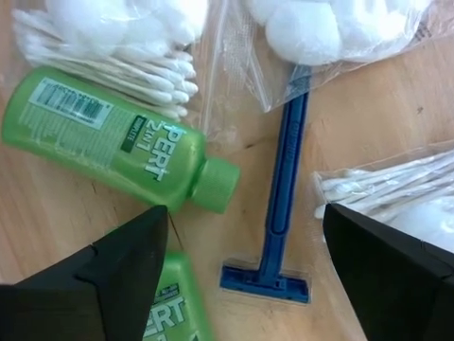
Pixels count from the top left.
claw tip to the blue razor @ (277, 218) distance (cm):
2.9
